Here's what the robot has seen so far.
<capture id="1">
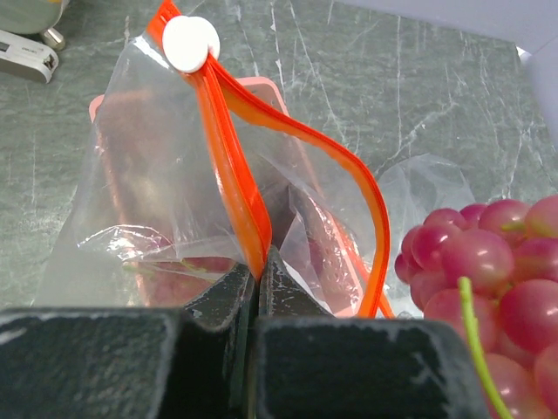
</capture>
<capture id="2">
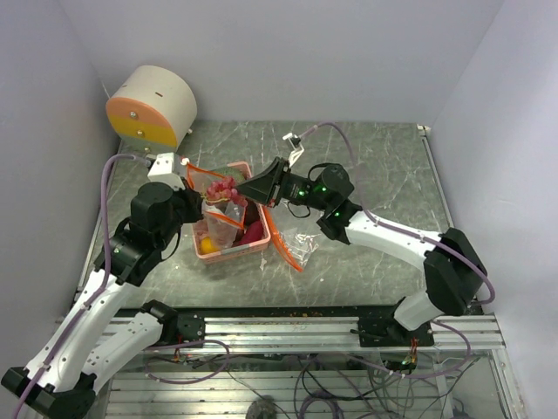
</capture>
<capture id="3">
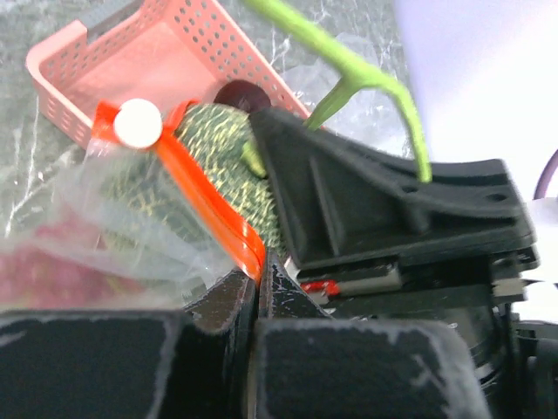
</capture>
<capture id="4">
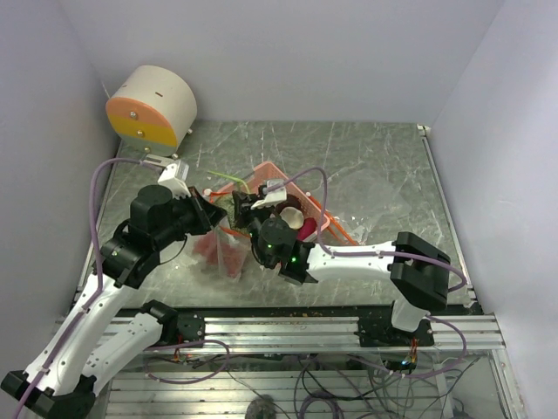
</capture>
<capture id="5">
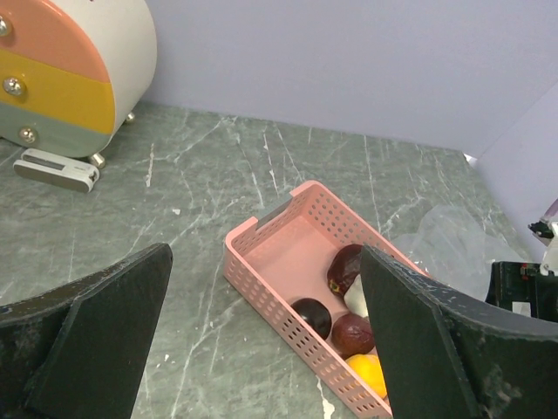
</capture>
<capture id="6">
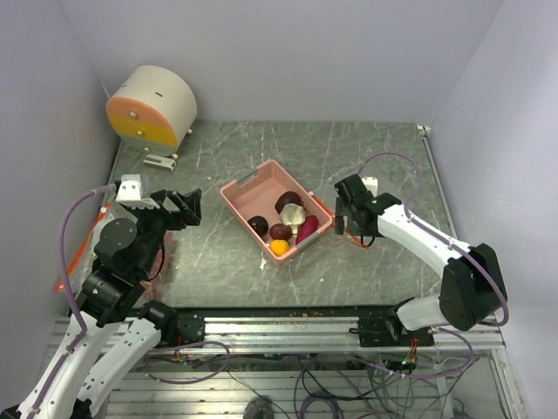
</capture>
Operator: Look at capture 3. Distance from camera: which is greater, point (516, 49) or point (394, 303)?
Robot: point (516, 49)
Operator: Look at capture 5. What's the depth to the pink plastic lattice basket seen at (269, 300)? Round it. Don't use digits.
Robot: forty-three centimetres
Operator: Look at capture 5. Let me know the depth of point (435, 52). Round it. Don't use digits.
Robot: seventy centimetres
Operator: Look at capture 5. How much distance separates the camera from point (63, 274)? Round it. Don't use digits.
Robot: forty-three centimetres
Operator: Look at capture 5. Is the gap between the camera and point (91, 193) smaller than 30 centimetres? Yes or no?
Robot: no
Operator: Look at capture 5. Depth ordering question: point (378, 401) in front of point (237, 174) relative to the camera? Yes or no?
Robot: yes
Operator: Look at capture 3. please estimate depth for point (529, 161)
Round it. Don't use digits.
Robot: sixty-seven centimetres
